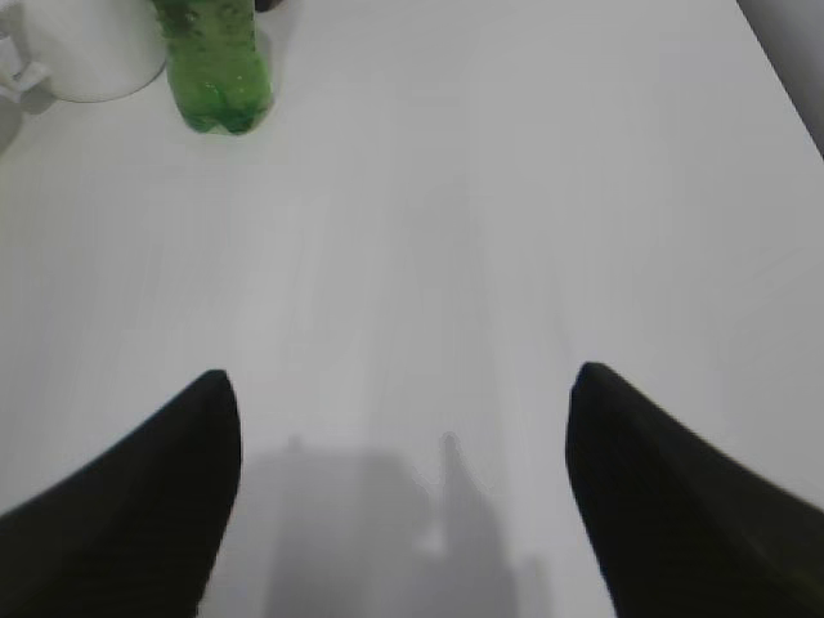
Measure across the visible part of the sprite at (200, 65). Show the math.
True size ≈ 4.8 cm
Edges: (167, 73), (262, 53)
Size in the image = √((262 - 167)² + (73 - 53)²) = 97 px
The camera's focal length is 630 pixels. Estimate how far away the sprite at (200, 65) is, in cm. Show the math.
Distance = focal length · true size / size in the image = 630 · 4.8 / 97 = 31.2 cm
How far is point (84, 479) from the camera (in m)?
0.082
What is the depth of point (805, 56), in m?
0.424
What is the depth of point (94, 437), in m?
0.248
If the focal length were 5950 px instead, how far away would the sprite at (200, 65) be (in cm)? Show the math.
Distance = focal length · true size / size in the image = 5950 · 4.8 / 97 = 294.4 cm
